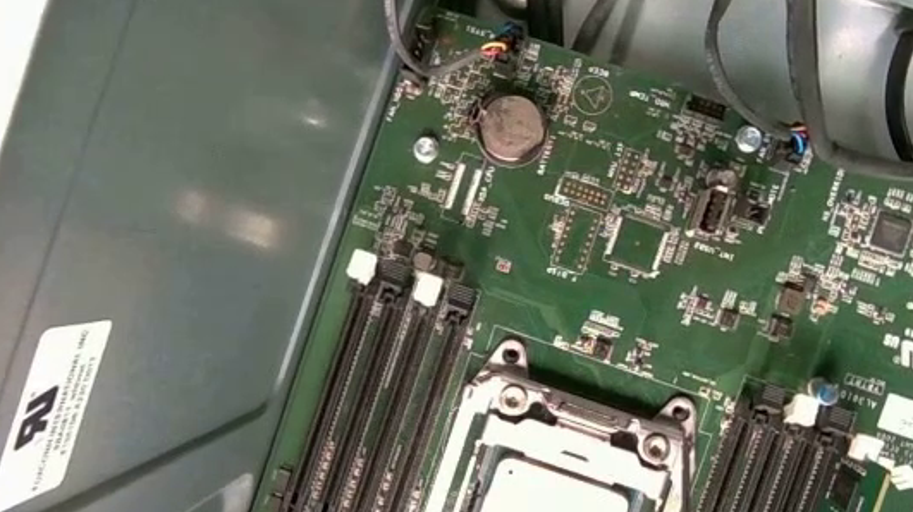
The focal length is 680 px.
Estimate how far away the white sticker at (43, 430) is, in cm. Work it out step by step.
True size ≈ 3.0 cm
Endpoints: (21, 502), (77, 325)
Apparent size = √((77 - 21)² + (502 - 325)²) = 186 px
Depth = focal length · true size / apparent size = 680 · 3.0 / 186 = 11.0 cm
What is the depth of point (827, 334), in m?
0.212
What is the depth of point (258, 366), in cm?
19.1
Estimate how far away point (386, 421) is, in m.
0.212
